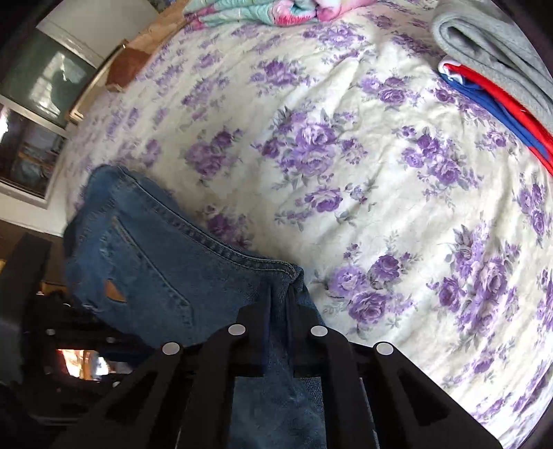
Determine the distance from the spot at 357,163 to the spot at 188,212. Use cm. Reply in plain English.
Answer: The distance from the spot at 357,163 to the spot at 188,212 is 13.2 centimetres.
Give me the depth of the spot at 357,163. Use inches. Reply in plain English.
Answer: The distance between the lens and the spot at 357,163 is 5.0 inches.
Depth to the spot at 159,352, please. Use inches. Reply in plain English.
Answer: The z-distance from the camera to the spot at 159,352 is 2.5 inches.
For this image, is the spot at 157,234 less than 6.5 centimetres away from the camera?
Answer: nope
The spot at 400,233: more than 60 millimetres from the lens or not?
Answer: yep
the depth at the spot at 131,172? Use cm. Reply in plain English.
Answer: The spot at 131,172 is at a depth of 15.7 centimetres.
